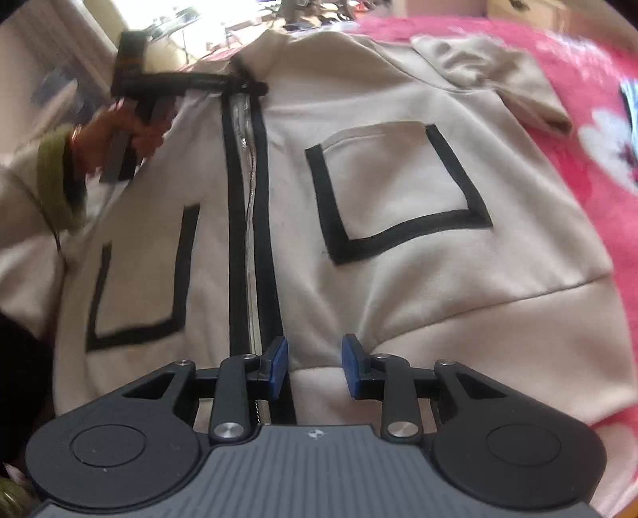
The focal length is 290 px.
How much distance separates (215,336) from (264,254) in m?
0.07

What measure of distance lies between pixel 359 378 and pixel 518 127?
248 mm

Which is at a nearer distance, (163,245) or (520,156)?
(520,156)

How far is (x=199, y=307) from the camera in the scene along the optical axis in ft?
0.66

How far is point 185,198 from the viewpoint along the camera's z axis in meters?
0.26

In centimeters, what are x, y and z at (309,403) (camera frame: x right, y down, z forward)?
(-0.4, 6.8, 14.8)

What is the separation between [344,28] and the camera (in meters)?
0.40

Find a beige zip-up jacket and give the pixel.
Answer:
(399, 254)

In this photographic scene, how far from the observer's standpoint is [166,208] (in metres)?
0.26

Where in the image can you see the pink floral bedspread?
(598, 91)

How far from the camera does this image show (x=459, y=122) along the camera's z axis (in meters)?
0.21

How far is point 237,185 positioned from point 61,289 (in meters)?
0.26

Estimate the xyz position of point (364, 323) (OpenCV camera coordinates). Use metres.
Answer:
(0.027, 0.027, 0.163)

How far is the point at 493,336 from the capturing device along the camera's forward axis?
13.8 centimetres

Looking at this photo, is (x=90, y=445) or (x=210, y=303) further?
(x=210, y=303)

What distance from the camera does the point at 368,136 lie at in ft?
0.78

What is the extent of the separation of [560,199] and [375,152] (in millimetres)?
156

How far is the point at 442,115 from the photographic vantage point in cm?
22.6
